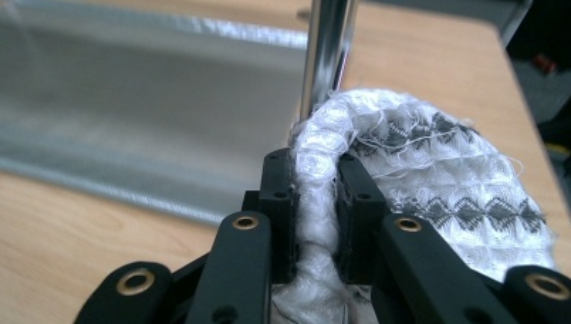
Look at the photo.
estimated depth of the spot at pixel 514,27: 135.1 centimetres
the spot at pixel 188,134 to the spot at pixel 514,27 straight line: 164.4 centimetres
distance camera to the spot at pixel 188,134: 24.9 centimetres
farther from viewpoint the spot at pixel 557,44 vs the spot at pixel 216,209: The spot at pixel 557,44
closest between the spot at pixel 563,118 and the spot at pixel 209,29: The spot at pixel 209,29
distance camera to the spot at pixel 107,61: 32.1 centimetres
